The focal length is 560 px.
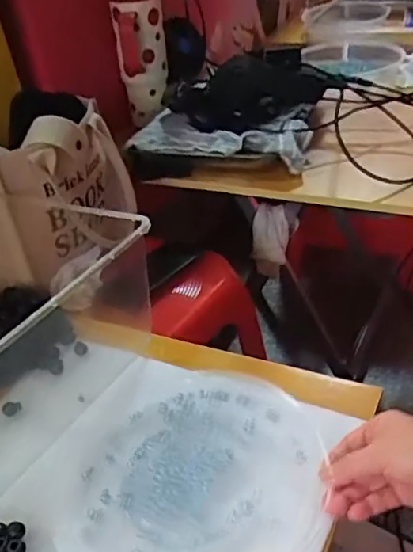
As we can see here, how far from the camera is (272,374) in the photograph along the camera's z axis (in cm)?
62.7

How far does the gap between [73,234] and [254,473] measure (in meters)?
0.48

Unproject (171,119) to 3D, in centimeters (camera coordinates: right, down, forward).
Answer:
(-6.3, -27.1, 106.3)

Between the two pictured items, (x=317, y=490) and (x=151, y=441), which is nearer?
(x=317, y=490)

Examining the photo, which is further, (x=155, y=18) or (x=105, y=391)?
(x=155, y=18)

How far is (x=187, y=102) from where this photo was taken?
3.240 ft

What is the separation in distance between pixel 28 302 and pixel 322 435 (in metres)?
0.46

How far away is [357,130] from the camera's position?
100.2cm

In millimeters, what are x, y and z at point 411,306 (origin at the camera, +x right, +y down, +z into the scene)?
(515, 85, 1401)

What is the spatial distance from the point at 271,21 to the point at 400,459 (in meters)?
1.54

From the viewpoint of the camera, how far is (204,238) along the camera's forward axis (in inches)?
55.16

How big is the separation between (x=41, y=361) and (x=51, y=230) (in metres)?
0.21

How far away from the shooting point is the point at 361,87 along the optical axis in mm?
988

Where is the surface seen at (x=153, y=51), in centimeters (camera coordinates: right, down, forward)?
(-9.6, -39.6, 109.8)

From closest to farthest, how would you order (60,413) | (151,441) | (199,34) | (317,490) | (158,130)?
(317,490), (151,441), (60,413), (158,130), (199,34)

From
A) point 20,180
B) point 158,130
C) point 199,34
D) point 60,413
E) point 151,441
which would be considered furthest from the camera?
point 199,34

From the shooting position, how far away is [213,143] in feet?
3.16

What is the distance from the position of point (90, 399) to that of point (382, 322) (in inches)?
37.09

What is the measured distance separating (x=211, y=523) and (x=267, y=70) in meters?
0.80

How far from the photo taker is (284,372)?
2.059 feet

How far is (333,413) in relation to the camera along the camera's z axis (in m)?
0.55

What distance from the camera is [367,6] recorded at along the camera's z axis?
158.2cm

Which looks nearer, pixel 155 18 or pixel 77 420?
pixel 77 420
